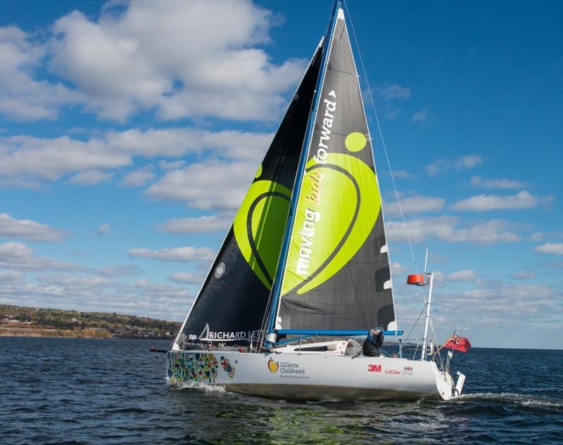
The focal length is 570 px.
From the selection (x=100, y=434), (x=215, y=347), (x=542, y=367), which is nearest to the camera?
(x=100, y=434)

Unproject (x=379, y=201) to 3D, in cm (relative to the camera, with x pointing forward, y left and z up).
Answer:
(2084, -362, 78)

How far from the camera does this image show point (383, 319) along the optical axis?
64.7 ft

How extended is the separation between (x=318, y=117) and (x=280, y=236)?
4745 mm

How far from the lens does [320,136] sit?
813 inches

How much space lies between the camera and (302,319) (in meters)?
19.5

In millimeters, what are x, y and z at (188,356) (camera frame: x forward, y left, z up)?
(20203, 3329, -4774)

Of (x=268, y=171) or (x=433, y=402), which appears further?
(x=268, y=171)

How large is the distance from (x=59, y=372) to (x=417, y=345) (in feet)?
69.3

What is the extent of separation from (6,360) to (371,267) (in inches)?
1259

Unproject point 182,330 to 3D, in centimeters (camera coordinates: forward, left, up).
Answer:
(2162, 378, -411)

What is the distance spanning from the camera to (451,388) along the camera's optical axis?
19.0m

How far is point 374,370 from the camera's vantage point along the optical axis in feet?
55.9

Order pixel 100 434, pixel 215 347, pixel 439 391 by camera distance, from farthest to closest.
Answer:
pixel 215 347, pixel 439 391, pixel 100 434

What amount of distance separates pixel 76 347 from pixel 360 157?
6996cm

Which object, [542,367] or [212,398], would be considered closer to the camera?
[212,398]

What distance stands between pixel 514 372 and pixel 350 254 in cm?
3241

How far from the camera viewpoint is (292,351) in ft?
61.1

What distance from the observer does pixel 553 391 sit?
27.5 meters

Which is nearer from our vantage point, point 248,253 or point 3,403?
point 3,403

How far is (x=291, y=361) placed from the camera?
57.4 ft

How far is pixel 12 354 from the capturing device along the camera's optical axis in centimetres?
4994

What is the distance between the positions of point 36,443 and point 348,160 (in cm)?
1347
